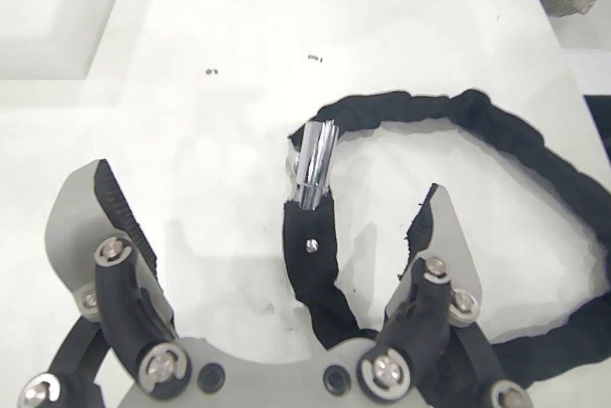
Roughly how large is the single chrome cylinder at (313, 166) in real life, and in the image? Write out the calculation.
Real size ≈ 4.6 cm
Edge pixels: (306, 209), (322, 122)
Apparent size = √((322 − 306)² + (209 − 122)²) = 88 px
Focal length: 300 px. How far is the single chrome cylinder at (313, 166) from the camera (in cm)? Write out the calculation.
Depth = focal length × real size ÷ apparent size = 300 × 4.6 ÷ 88 = 15.7 cm
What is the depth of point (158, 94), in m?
0.217
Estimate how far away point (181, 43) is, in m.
0.235
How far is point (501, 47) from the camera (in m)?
0.227
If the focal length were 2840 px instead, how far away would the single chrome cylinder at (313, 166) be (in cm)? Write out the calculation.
Depth = focal length × real size ÷ apparent size = 2840 × 4.6 ÷ 88 = 148.5 cm
